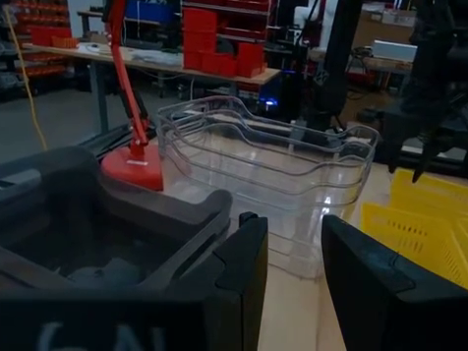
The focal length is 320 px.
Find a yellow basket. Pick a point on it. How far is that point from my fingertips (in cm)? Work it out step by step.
Where the fingertips would meet: at (300, 232), depth: about 11.0 cm
Yellow basket: at (416, 234), depth: about 43.2 cm
Forward = object depth - fingertip depth = 43.2 - 11.0 = 32.2 cm
Right of the fingertips: about 18.8 cm
Down from the fingertips: about 6.0 cm
Straight-line distance = sqrt(forward^2 + right^2 + down^2) = sqrt(32.2^2 + 18.8^2 + 6.0^2) = 37.8 cm
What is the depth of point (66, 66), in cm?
396.9
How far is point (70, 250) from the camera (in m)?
0.34
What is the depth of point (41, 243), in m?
0.32
